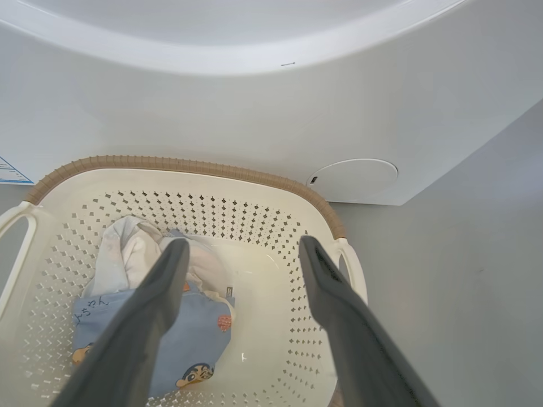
<question>What's the camera's distance to the washing machine at (229, 112)? Tell me briefly.</question>
<answer>Roughly 0.226 m from the viewpoint.</answer>
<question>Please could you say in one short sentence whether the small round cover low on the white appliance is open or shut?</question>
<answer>The small round cover is shut.</answer>
<question>Find out if the round hatch at (354, 177) is farther than 0.8 m from the camera
Reply YES or NO.</question>
<answer>NO</answer>
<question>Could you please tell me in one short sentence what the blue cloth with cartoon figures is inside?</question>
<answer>The blue cloth is inside a cream-coloured basket with many small holes.</answer>
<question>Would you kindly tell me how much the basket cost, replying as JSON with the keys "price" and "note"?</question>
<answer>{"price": null, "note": "The photo does not show what the basket cost, so I can't tell."}</answer>
<question>depth of the clothes at (195, 334)
Answer in a sentence.</question>
<answer>The depth is 0.274 m.</answer>
<question>Is the gap between the camera and the basket at (173, 164) smaller than 0.41 m? Reply YES or NO.</question>
<answer>YES</answer>
